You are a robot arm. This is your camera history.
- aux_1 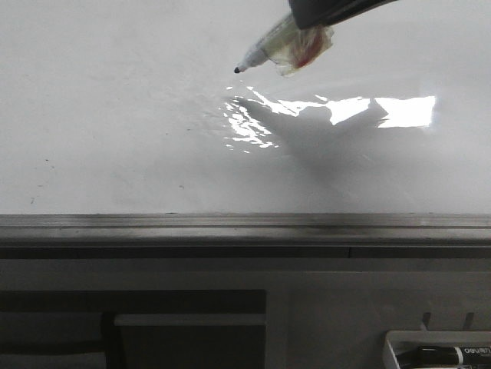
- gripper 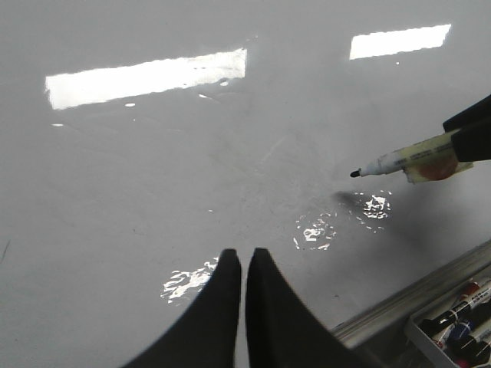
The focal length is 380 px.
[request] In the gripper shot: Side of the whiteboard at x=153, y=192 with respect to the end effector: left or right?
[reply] left
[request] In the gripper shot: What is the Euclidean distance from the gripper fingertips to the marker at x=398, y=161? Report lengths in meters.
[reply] 0.216m
